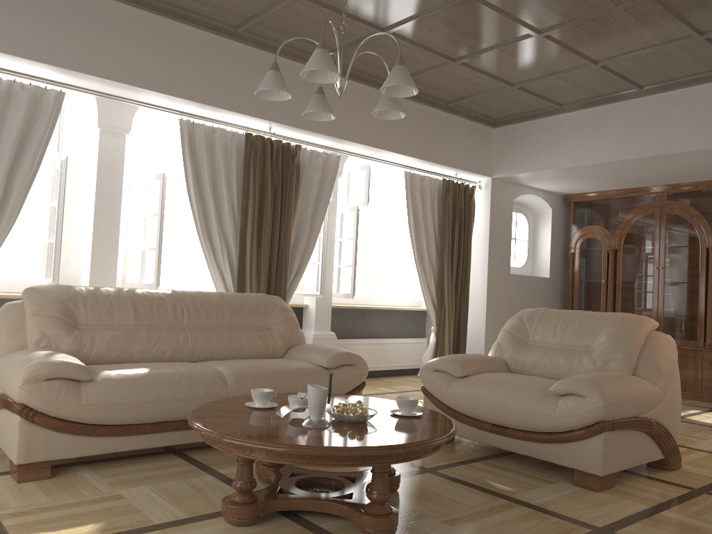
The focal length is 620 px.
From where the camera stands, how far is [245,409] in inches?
109

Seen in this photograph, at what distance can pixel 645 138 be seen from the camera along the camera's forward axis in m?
5.58

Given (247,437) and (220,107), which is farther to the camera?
(220,107)

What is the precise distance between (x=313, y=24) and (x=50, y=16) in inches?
69.3

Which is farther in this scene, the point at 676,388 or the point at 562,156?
the point at 562,156

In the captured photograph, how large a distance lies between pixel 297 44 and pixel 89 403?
128 inches

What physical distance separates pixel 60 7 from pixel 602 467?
425 cm

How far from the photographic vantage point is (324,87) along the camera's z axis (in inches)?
212

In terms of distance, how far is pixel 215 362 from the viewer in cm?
372

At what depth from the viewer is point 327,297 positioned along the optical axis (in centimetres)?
608

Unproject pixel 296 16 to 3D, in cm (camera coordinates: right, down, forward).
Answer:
(-43, -180, 443)

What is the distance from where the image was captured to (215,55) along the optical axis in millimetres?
4718

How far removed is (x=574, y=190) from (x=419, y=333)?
2.53m

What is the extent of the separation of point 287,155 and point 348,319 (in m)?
2.16

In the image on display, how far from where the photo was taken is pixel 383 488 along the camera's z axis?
94.8 inches

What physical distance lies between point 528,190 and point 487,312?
1623 millimetres

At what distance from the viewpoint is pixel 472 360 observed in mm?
3975

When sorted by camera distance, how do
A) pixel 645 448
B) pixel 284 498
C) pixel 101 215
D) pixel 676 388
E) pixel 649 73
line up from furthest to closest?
pixel 649 73 → pixel 101 215 → pixel 676 388 → pixel 645 448 → pixel 284 498

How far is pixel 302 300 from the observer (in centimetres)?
633

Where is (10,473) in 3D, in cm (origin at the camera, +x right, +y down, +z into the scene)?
(-163, 97, 290)

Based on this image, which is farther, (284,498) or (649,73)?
(649,73)

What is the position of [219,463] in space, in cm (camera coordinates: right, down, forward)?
(-72, 104, 326)

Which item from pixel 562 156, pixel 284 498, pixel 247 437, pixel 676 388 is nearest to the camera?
pixel 247 437
